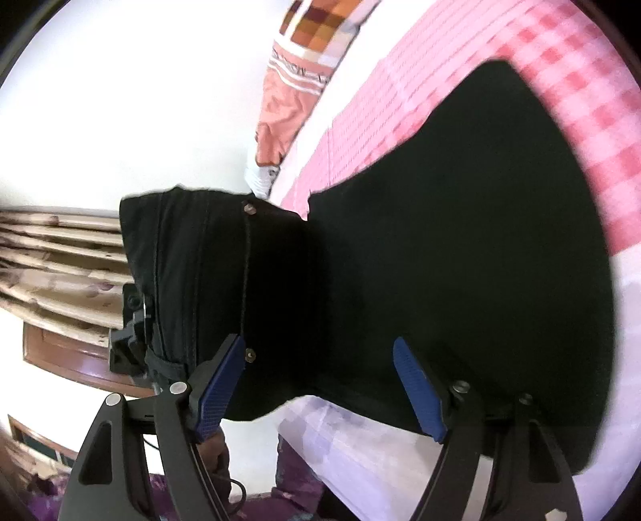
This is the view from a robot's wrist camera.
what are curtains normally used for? they're used to cover a window and block light or give privacy.
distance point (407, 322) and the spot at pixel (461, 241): It's about 60 mm.
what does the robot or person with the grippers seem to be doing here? it looks like they're handling or folding a piece of clothing on a bed.
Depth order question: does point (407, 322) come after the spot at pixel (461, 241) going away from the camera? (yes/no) Yes.
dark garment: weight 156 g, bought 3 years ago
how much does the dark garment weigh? 156 g
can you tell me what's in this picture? two black grippers with blue pads are by a dark garment spread over pink and white checked bedding, with a pillow and striped curtains in the background.
